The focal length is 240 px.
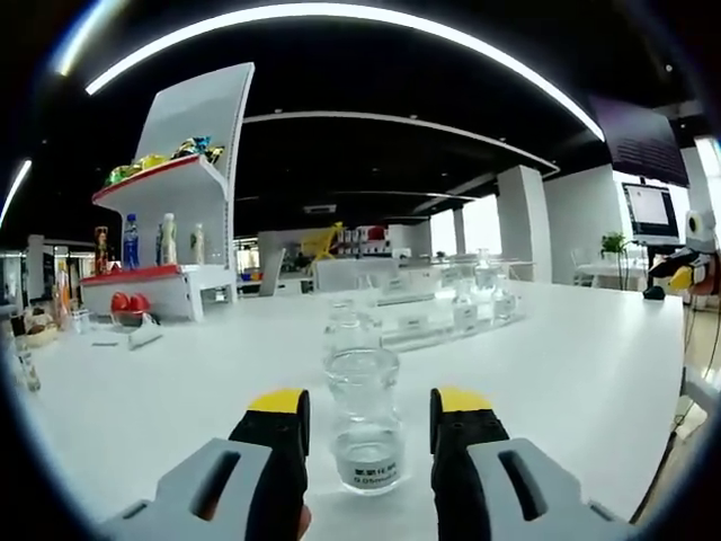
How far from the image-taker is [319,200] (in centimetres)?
529.2

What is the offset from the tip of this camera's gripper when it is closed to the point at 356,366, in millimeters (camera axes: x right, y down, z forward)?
(-3, -5, -13)

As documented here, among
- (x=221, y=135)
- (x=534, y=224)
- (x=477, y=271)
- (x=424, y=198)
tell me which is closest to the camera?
(x=477, y=271)

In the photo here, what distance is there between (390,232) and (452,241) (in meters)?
1.52

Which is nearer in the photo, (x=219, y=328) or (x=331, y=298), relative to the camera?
(x=219, y=328)

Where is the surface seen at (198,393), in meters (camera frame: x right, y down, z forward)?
(-0.200, 0.142, 0.203)

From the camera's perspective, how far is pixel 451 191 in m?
5.20

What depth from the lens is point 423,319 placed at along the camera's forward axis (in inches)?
14.48

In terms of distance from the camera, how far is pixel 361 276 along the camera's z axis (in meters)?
1.26

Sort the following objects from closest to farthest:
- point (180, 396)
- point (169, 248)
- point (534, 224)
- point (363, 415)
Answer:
point (363, 415) → point (180, 396) → point (169, 248) → point (534, 224)

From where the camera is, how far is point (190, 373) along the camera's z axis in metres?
0.25

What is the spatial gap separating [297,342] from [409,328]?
207 millimetres

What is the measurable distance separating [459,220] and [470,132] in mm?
2827

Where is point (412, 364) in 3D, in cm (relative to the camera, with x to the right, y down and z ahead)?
(6.0, 12.0, 29.8)

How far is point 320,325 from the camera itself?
53.5 centimetres

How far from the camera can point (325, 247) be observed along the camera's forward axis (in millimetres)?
2712

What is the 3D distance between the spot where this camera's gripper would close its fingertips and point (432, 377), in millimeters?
170

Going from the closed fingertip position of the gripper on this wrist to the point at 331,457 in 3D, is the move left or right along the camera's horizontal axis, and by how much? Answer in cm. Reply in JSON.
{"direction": "left", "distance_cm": 2.4}

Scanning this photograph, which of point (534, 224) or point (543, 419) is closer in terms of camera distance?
point (543, 419)

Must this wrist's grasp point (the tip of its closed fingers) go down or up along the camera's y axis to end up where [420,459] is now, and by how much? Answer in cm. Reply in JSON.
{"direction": "down", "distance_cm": 8.0}

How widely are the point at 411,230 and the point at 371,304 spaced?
5.62m

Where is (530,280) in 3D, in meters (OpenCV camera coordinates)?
(2.927, 0.104, 3.596)

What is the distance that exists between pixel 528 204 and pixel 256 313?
15.095 feet

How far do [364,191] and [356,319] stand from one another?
204.94 inches

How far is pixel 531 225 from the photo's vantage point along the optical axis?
11.621 feet

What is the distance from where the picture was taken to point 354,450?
98 millimetres

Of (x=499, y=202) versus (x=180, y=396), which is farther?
(x=499, y=202)
